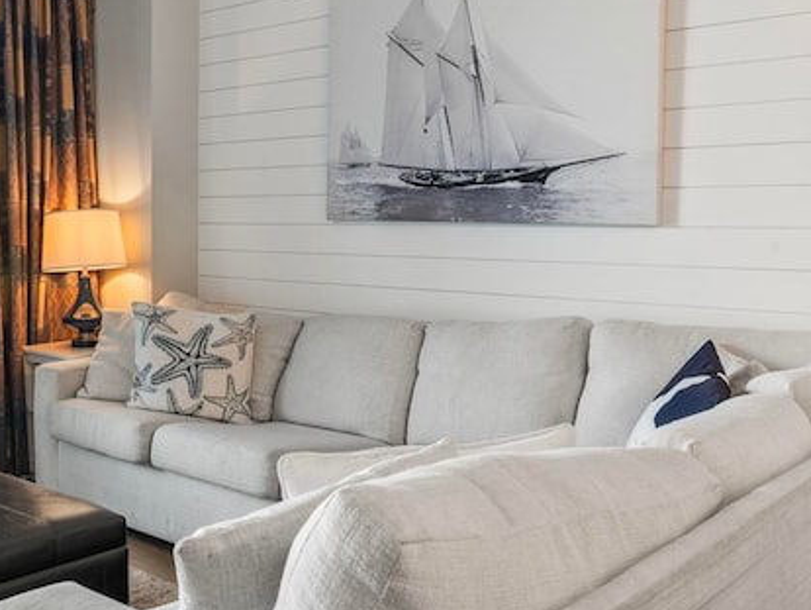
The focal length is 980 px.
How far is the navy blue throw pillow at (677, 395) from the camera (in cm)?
244.3
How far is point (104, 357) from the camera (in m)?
4.03
